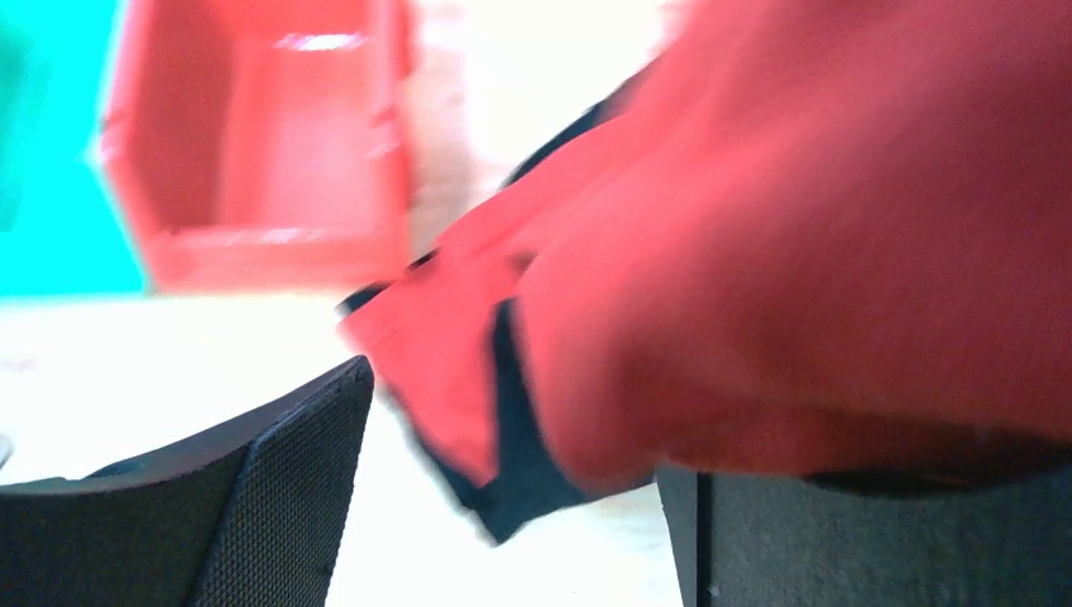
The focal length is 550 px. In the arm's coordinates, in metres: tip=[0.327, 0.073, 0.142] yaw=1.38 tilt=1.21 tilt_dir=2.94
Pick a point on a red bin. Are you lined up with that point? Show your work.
Red bin: pixel (254, 158)
Where the gripper would land, going straight down: (509, 414)
Offset right in the image ≈ -0.146 m
Offset up in the image ≈ 0.146 m
Image right, in the arm's axes = (cos(yaw), sin(yaw)) = (cos(1.38), sin(1.38)) = (0.190, 0.982)
Image up, in the arm's axes = (-sin(yaw), cos(yaw)) = (-0.982, 0.190)
Move = offset right × image right + offset up × image up = -0.146 × (0.190, 0.982) + 0.146 × (-0.982, 0.190) = (-0.171, -0.116) m
New position = tip + move = (0.327, 0.073) + (-0.171, -0.116) = (0.156, -0.043) m
Length of the move = √((-0.171)² + (-0.116)²) = 0.207 m
Lined up (within 0.02 m)? 0.207 ≥ 0.02, so no
